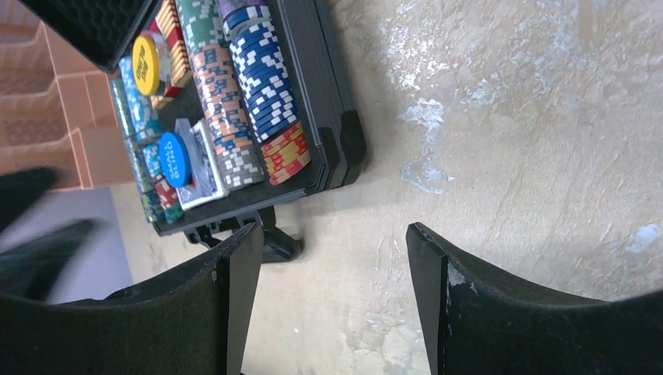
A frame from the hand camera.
<question>How much more remote from the camera is the spot at pixel <18, 214> than the spot at pixel <641, 356>?</question>
<answer>The depth of the spot at pixel <18, 214> exceeds that of the spot at pixel <641, 356> by 148 mm.</answer>
<question>Camera-to-spot at pixel <137, 221> range?</question>
<answer>The camera sees the spot at pixel <137, 221> at a depth of 643 mm.</answer>
<question>distance from camera to the spot at pixel <552, 200>?</question>
<answer>The camera's distance to the spot at pixel <552, 200> comes out to 173 mm.</answer>
<question>If you measured from the camera, would the spot at pixel <84, 312> or the spot at pixel <369, 312> be closer?</question>
<answer>Of the two, the spot at pixel <84, 312> and the spot at pixel <369, 312>, the one nearest the camera is the spot at pixel <84, 312>.</answer>
<question>What distance separates the spot at pixel <137, 221> from the spot at pixel <369, 312>?</question>
<answer>distance from the spot at pixel <137, 221> to the spot at pixel <369, 312> is roughly 550 mm</answer>
<question>What's the depth of the spot at pixel <446, 40> in this frame?</question>
<answer>The distance from the camera to the spot at pixel <446, 40> is 193 mm.</answer>
